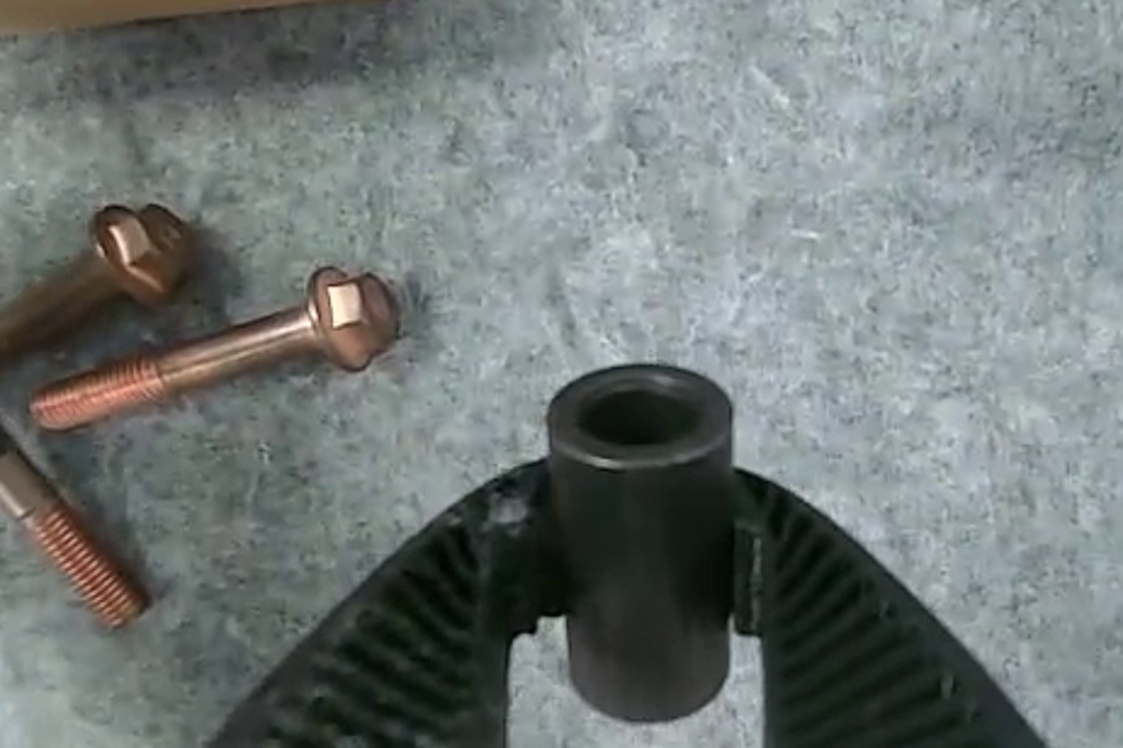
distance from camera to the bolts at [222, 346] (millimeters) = 207
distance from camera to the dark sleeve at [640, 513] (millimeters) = 116
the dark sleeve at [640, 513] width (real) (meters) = 0.018
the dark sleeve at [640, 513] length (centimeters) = 4.2
